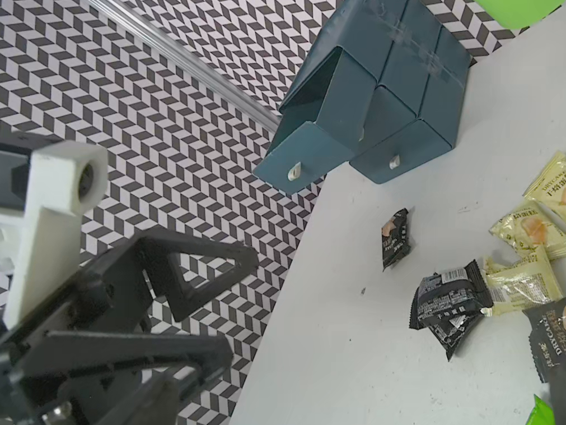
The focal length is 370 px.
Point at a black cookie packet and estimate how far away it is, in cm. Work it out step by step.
Location: (397, 229)
Endpoints: (393, 214), (397, 261)
Size in the image = √((397 − 393)² + (261 − 214)²) = 47 px
Physical size ≈ 6.5 cm
Distance from the camera = focal length × physical size / size in the image = 370 × 6.5 / 47 = 51.2 cm
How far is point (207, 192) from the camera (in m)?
0.888
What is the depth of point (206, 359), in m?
0.182
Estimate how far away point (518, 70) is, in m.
0.503
